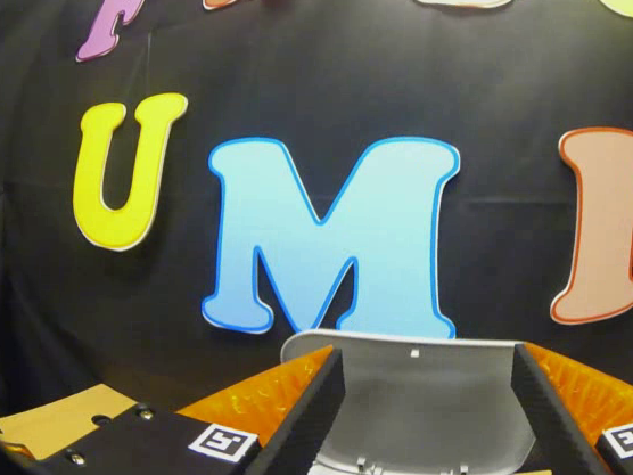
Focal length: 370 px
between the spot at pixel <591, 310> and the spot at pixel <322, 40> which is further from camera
The spot at pixel <322, 40>.
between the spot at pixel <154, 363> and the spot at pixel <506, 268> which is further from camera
The spot at pixel <154, 363>.
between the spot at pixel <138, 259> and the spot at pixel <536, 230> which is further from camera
The spot at pixel <138, 259>.
